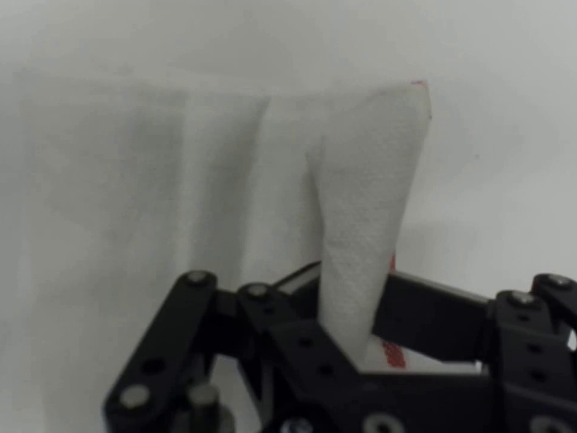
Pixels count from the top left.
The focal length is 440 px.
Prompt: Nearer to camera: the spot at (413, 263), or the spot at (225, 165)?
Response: the spot at (225, 165)

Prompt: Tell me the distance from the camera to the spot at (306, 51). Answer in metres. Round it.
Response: 0.20 m

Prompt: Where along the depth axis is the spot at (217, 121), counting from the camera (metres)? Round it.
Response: 0.18 m

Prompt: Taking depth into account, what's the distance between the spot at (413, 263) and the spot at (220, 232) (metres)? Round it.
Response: 0.10 m

